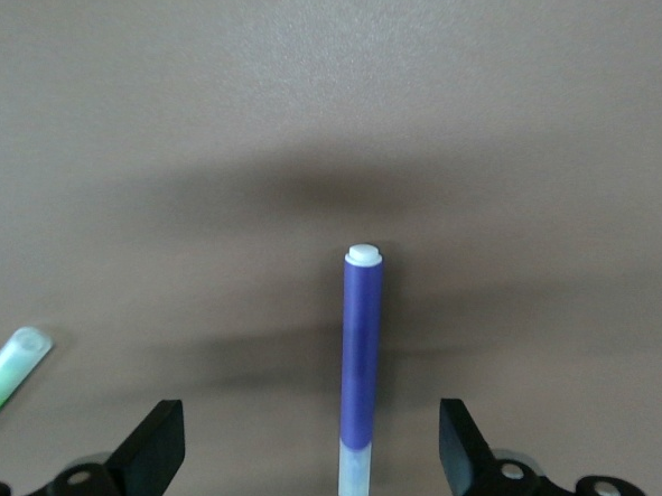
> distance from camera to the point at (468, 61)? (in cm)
16.0 centimetres
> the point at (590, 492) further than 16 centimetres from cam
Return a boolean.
false
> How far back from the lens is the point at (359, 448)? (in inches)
8.0 inches
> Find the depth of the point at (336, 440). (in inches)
8.4 inches
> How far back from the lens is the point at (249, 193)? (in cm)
17.8 centimetres
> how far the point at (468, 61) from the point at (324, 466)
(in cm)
19.7 centimetres
